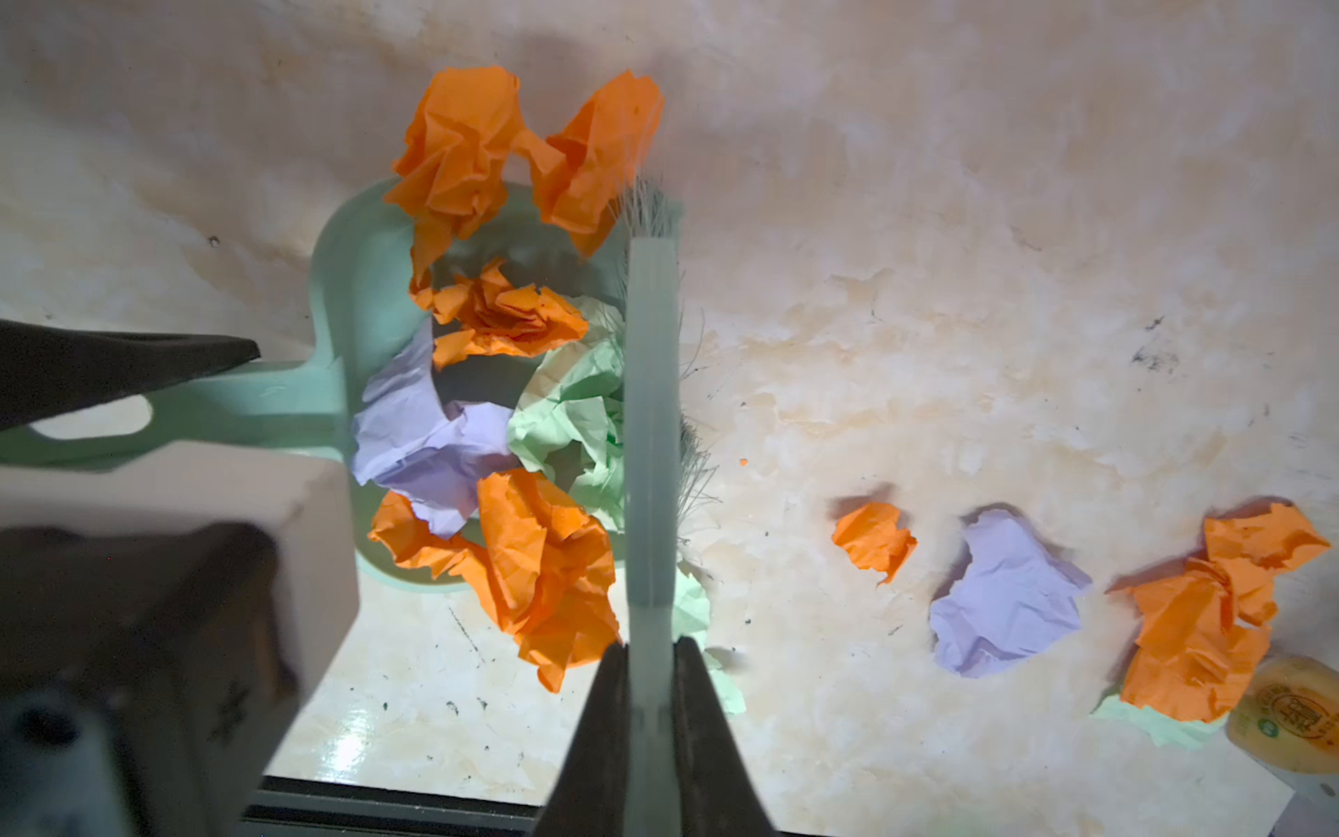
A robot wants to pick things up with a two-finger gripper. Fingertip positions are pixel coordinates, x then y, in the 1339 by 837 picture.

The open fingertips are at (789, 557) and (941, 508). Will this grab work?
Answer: Yes

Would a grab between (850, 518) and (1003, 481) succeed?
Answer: No

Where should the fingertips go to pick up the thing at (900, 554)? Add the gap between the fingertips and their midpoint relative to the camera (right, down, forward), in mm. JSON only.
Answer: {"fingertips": [[840, 575], [905, 485]], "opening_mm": 52, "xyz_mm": [109, 61, 229]}

